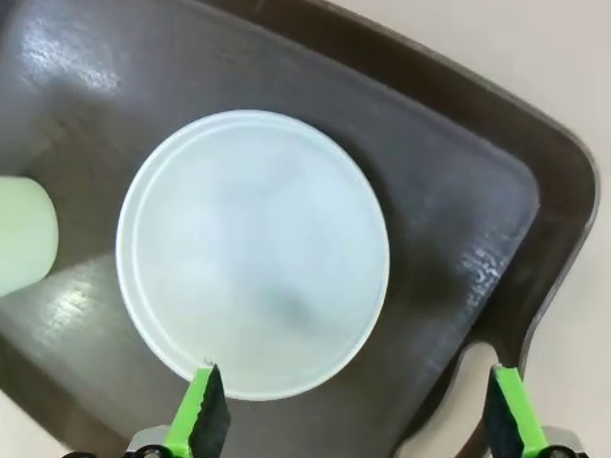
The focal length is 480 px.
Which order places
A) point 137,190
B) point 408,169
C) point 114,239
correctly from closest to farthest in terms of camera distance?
point 137,190
point 408,169
point 114,239

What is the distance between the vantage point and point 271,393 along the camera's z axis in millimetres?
186

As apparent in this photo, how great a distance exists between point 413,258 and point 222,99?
125 mm

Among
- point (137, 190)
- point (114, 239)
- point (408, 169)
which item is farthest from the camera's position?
point (114, 239)

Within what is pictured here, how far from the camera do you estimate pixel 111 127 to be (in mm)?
254

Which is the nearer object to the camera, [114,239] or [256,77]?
[256,77]

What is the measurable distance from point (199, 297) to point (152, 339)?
0.147ft

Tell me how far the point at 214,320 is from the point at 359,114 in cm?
12.4

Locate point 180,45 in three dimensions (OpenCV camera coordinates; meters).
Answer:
(-0.069, -0.099, 0.241)

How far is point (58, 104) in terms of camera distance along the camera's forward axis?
26.1 centimetres

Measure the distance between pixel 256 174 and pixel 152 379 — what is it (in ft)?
0.438

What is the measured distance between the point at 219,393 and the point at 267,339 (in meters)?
0.101

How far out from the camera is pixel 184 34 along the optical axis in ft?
0.788

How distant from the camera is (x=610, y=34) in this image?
0.196 metres

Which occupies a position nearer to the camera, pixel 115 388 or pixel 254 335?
pixel 254 335

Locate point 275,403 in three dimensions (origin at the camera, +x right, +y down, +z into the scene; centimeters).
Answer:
(-1.7, 9.3, 24.6)

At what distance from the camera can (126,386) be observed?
0.265 m

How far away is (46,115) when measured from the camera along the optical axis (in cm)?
26.4

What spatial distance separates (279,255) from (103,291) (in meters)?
0.112

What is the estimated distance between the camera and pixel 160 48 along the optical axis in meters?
0.244

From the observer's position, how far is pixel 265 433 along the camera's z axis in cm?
24.8

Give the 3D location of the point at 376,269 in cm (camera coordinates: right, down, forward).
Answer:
(2.7, 1.5, 17.9)

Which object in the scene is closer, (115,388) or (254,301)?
(254,301)
